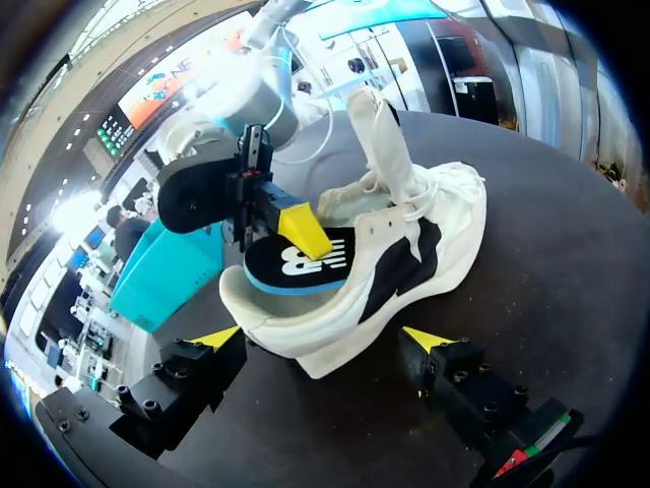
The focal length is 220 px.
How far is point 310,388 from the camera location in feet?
0.579

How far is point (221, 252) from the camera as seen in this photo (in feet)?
1.420

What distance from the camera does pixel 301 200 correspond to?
154 millimetres

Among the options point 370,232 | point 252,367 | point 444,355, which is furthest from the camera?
point 252,367

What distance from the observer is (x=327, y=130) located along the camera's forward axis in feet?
2.266

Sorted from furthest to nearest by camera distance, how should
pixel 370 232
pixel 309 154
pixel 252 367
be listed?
pixel 309 154, pixel 252 367, pixel 370 232

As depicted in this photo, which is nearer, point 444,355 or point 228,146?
point 444,355

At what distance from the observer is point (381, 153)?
111 millimetres

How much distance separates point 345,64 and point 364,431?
14.655 ft

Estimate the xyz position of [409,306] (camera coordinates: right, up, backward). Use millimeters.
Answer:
(83, -55, -188)

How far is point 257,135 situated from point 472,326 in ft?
0.800

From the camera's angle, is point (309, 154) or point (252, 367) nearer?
point (252, 367)

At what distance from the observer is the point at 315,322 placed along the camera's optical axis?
5.22 inches

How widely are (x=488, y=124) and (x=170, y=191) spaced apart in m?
0.571

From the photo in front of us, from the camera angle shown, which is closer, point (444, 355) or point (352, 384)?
point (444, 355)

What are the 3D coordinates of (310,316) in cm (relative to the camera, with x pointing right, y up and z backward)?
(-0.8, -4.4, -13.5)

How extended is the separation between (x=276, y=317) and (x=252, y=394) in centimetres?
14.0

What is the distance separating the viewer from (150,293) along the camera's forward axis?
33.8 cm

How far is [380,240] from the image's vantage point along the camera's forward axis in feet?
0.423

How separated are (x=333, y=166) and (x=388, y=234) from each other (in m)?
0.373

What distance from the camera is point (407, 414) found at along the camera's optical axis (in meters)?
0.124

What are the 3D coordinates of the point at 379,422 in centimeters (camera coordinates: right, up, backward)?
(4.6, -14.2, -13.0)

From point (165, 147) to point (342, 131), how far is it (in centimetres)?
53.6
